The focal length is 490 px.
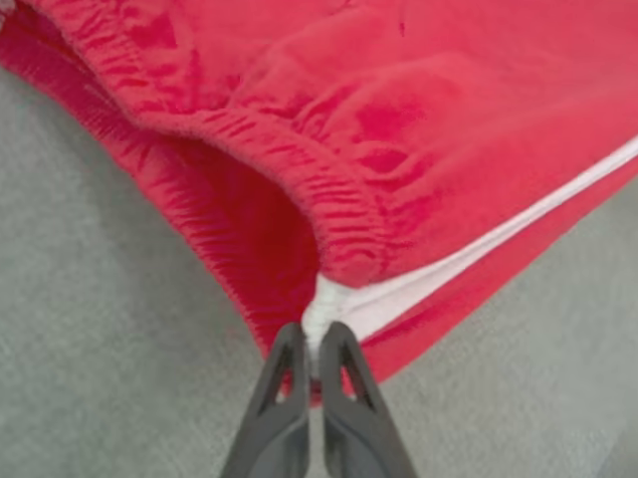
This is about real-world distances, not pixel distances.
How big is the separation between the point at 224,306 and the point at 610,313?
0.820 feet

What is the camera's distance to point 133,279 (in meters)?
0.171

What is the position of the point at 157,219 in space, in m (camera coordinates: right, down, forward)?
(-0.061, -0.007, 0.185)

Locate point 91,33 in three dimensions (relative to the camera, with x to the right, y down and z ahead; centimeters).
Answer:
(-7.5, -6.8, 16.9)

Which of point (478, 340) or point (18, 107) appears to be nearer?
point (18, 107)

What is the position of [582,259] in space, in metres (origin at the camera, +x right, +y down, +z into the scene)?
(0.164, 0.013, 0.308)

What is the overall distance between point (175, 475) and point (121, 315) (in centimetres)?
5.7

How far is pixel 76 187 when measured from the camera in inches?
6.96

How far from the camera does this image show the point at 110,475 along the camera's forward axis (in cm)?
14.3

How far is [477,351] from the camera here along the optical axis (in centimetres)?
23.7

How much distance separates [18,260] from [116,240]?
0.104 ft

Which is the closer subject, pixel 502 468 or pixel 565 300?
pixel 502 468

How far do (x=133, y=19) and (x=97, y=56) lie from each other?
0.77 inches

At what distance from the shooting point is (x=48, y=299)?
0.156 m

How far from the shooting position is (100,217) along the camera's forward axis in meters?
0.176

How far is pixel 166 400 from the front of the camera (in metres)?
0.160

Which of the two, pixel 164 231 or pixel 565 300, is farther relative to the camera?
pixel 565 300

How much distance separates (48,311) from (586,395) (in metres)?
0.272

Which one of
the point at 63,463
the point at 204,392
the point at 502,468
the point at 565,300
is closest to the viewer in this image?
the point at 63,463

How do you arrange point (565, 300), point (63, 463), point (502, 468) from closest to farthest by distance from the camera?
point (63, 463) < point (502, 468) < point (565, 300)

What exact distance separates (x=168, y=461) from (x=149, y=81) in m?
0.128

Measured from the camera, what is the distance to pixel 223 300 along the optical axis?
0.602ft

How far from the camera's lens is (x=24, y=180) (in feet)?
0.557
